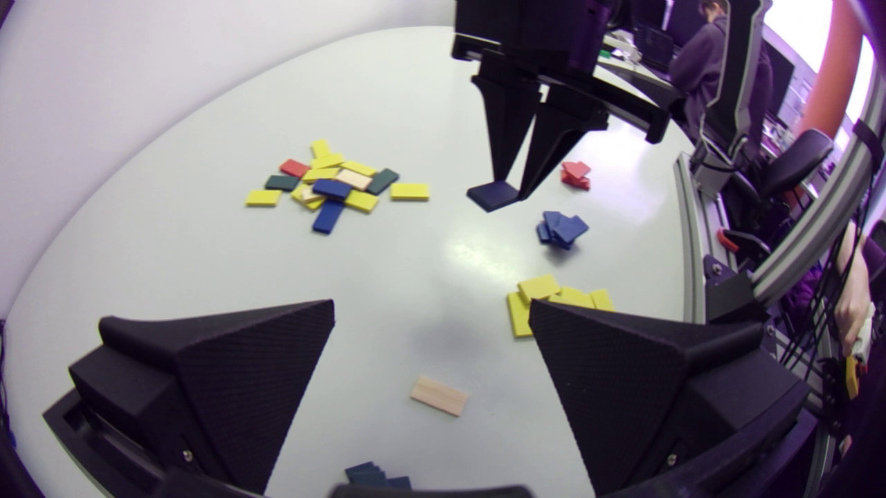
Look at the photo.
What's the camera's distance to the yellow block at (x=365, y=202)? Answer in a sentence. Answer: The depth is 333 millimetres.
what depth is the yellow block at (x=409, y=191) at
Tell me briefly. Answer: Somewhere near 346 millimetres.
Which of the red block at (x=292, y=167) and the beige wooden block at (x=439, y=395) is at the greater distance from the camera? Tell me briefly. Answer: Probably the red block.
